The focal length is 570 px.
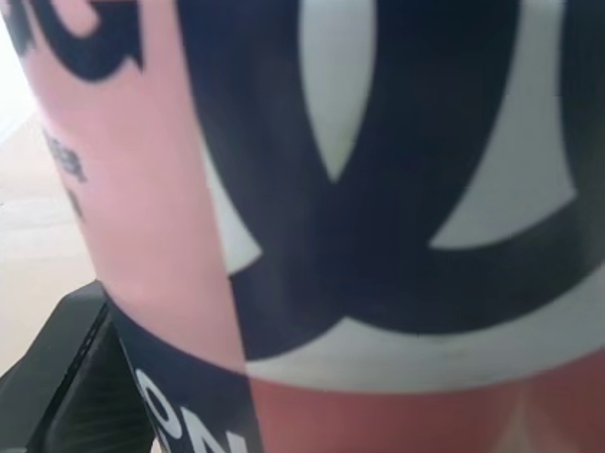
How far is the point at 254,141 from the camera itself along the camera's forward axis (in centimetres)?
4.1

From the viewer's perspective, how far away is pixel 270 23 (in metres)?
0.04

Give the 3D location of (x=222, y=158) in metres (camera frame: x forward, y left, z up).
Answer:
(0.043, 0.006, 0.005)

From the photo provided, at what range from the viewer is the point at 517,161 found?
0.04 metres

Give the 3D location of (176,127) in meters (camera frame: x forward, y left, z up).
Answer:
(0.044, 0.009, 0.008)

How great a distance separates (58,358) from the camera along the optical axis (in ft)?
0.21

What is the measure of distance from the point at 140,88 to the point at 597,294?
0.04 metres

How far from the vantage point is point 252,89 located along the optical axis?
39 millimetres

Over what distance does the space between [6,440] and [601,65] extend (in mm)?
61

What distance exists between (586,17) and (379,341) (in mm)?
29

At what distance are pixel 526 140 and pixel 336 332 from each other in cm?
2.2

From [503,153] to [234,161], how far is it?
0.02m

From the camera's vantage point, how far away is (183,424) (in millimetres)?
58

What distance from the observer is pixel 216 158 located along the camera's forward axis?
0.04 metres

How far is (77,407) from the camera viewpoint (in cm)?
6.0

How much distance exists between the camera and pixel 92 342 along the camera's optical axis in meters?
0.07

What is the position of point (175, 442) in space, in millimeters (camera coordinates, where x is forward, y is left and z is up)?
(61, 14, -24)
